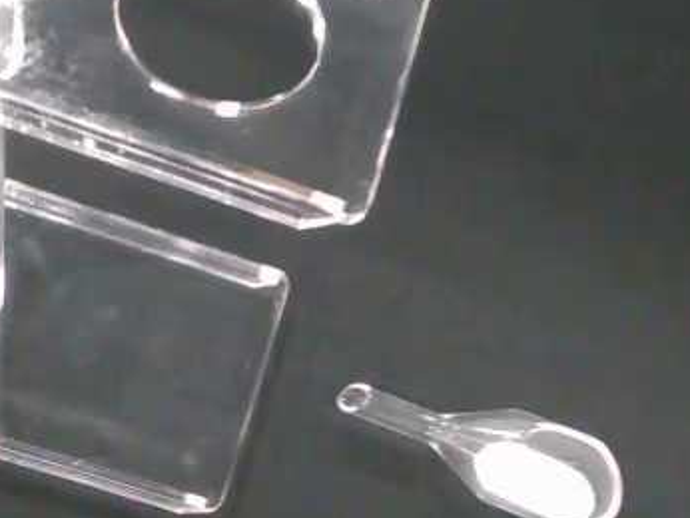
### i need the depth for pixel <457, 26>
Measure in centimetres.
53.2

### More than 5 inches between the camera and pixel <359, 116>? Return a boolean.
true

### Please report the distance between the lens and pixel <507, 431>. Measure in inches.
17.1

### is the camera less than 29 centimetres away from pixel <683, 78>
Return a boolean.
false

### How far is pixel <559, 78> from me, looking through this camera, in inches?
21.0

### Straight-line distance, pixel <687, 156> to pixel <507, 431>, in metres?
0.171

